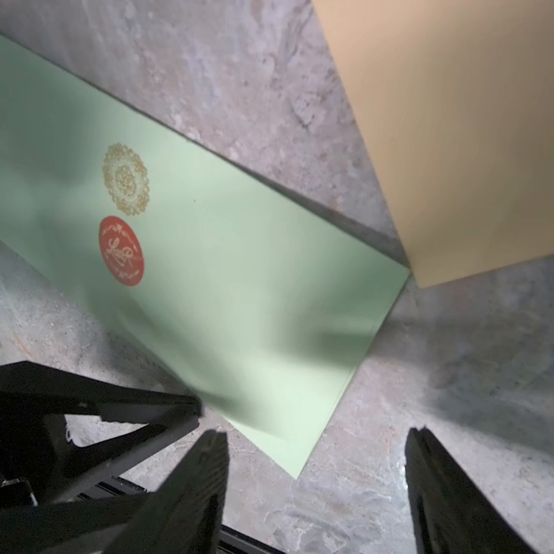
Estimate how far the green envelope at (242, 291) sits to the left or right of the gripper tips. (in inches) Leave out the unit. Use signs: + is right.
-1.1

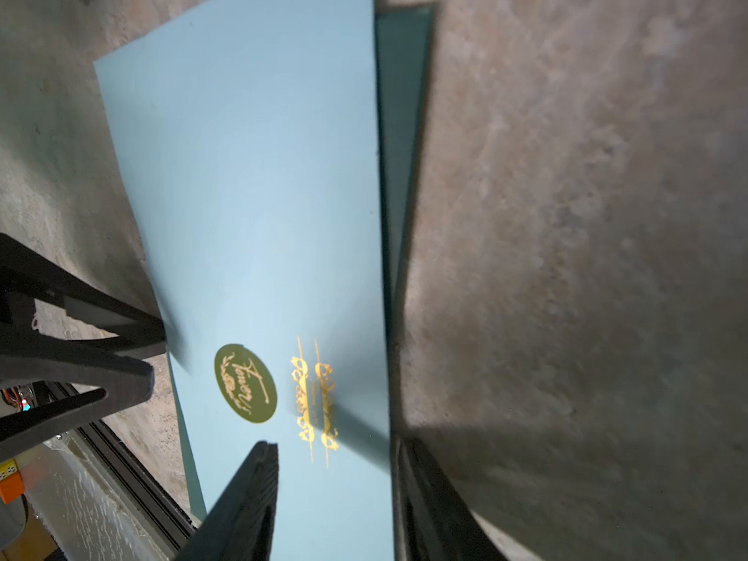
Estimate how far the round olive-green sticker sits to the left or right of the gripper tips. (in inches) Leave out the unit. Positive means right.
-1.5

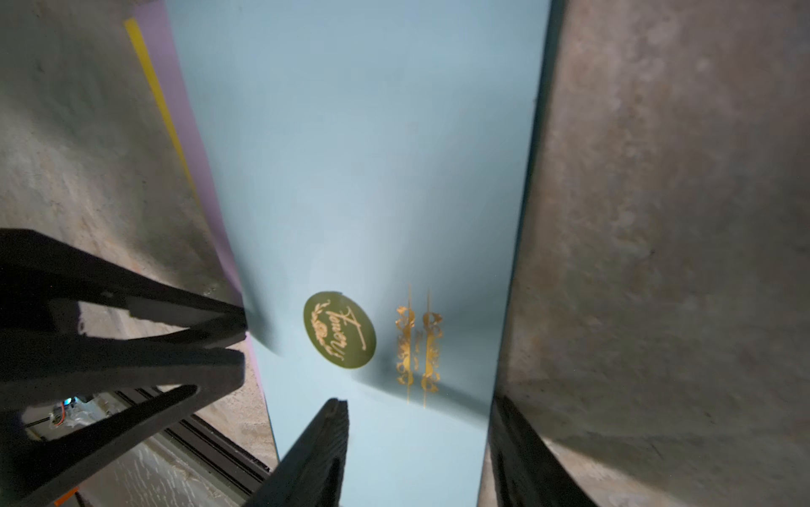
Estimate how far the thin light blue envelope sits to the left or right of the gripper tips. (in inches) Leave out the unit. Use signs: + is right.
-0.5

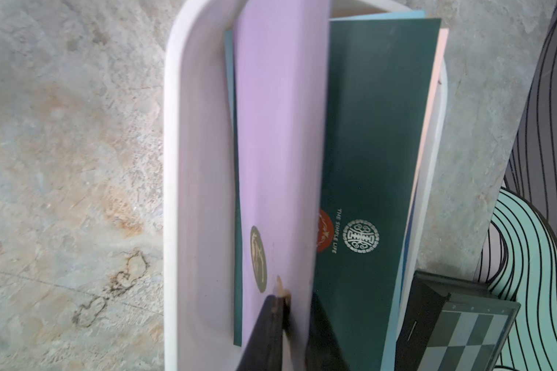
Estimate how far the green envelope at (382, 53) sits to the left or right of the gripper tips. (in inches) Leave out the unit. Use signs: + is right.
1.4

